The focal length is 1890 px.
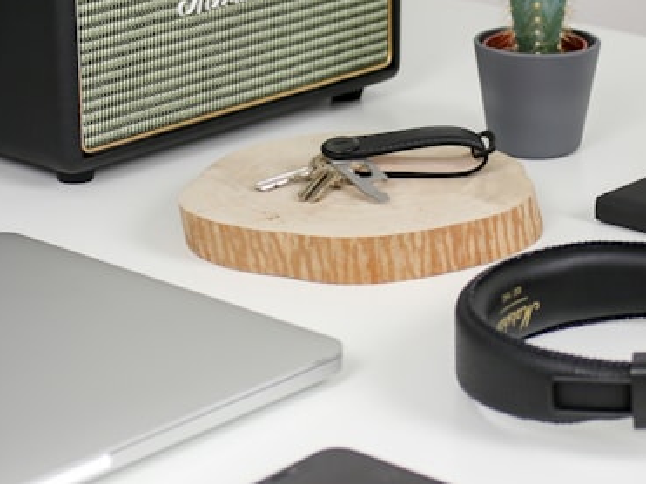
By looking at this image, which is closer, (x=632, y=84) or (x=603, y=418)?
(x=603, y=418)

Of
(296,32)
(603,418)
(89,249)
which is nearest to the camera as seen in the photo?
(603,418)

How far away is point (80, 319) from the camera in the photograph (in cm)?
96

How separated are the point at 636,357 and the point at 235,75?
0.51m

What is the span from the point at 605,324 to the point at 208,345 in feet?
0.71

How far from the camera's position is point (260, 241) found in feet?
3.45

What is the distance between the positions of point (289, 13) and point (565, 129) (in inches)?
8.2

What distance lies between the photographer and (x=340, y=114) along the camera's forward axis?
4.44ft

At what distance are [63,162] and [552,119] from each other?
0.32 meters

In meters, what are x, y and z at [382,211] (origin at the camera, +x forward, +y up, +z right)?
(1.07, 0.02, 0.03)

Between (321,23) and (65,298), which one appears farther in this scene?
(321,23)

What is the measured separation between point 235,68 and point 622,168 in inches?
10.5

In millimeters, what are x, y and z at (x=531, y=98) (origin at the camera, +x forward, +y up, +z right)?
(1226, 93, 135)

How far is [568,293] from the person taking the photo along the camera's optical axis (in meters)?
0.98

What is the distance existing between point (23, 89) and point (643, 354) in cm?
51

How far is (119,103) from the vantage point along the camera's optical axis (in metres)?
1.20

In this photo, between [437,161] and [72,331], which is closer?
[72,331]

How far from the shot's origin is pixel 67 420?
0.85 meters

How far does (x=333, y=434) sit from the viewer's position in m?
0.87

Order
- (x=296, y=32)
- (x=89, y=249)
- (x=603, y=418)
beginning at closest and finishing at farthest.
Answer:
(x=603, y=418) → (x=89, y=249) → (x=296, y=32)

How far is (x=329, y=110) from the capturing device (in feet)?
4.49

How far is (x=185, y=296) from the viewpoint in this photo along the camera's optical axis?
3.23ft

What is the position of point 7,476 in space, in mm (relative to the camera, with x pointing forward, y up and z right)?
(802, -99, -133)
